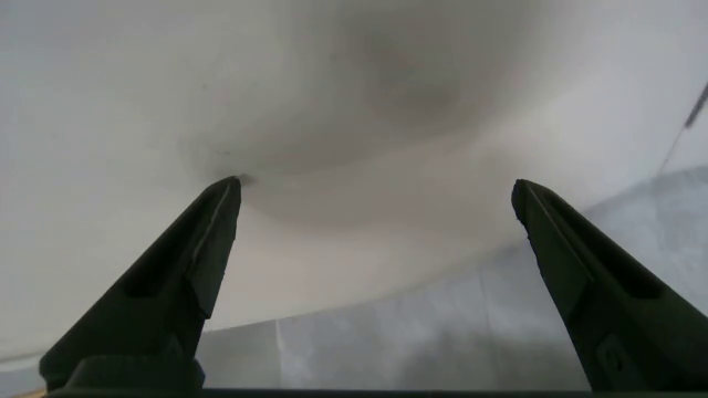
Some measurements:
what is distance of the spot at pixel (498, 375) to the camera
Report lengths in inches.
25.6

what is distance of the spot at pixel (467, 344) to the camera
Report lengths in inches.
27.2

what is distance of the spot at pixel (545, 381) to the camera
Report lengths in inches.
23.7

what is distance of the spot at pixel (264, 351) to the camera
Report lengths in inches.
34.9

what is distance of the spot at pixel (543, 348) to the camera
Report lengths in inches.
24.2

what is distance of the spot at pixel (434, 316) to the camera
Report lengths in inches.
28.9

Quick one: depth of the spot at pixel (489, 334)? Report lengths in inches.
26.3

